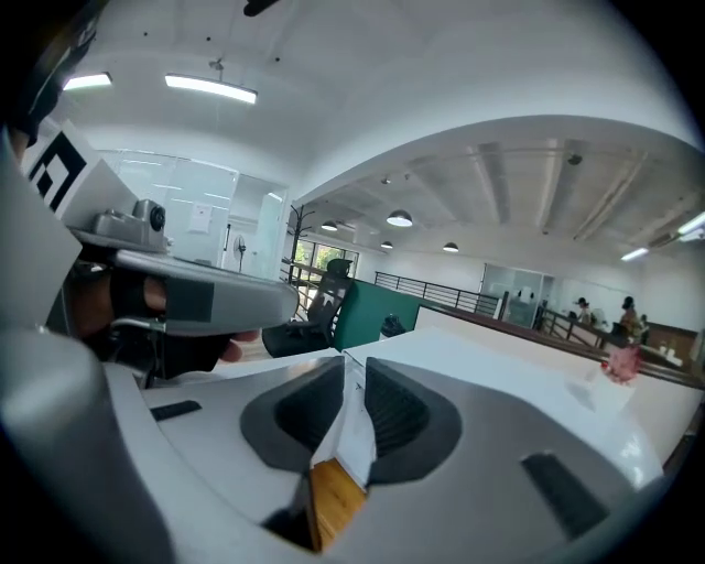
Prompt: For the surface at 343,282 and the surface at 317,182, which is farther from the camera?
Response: The more distant is the surface at 317,182.

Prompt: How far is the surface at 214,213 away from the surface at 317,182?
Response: 183 centimeters or so.

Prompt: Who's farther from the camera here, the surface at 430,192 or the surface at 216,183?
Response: the surface at 430,192

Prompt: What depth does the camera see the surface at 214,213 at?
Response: That's 221 centimeters.

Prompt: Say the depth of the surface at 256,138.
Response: The surface at 256,138 sits about 222 centimeters away.

